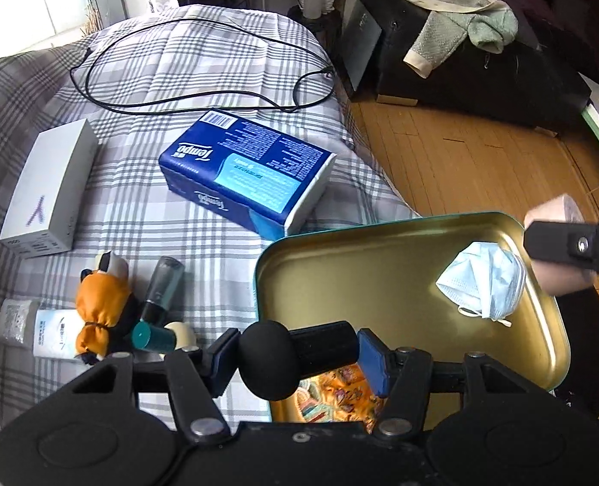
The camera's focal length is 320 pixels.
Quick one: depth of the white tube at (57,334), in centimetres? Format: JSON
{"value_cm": 24.0}

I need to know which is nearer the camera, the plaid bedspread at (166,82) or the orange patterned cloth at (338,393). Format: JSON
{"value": "orange patterned cloth"}

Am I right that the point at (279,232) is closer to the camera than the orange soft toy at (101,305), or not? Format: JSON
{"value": false}

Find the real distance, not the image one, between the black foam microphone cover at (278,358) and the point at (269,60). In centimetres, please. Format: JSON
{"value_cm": 51.4}

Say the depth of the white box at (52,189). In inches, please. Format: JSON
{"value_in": 11.4}

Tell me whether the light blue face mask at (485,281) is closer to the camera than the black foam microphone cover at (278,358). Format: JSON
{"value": false}

